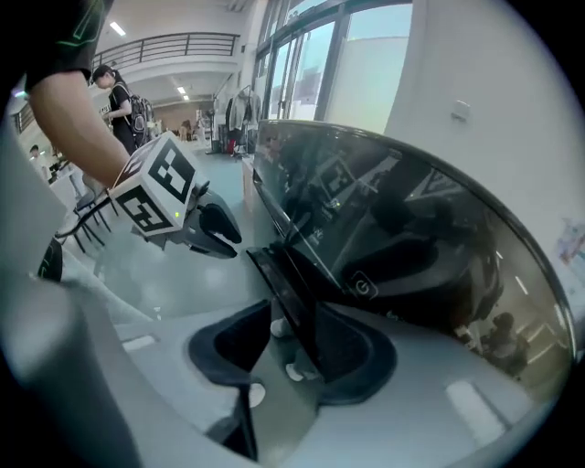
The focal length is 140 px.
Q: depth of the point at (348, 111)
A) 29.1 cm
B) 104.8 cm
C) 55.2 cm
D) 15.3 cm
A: B
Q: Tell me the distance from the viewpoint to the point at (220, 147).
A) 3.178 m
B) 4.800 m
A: A
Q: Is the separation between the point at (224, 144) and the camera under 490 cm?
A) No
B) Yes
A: B
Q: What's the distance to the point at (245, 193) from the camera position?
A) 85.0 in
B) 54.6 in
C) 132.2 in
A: B
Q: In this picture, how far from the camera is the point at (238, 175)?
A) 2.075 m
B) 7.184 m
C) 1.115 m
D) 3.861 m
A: A
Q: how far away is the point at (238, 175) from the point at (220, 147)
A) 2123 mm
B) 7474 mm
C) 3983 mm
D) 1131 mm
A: A
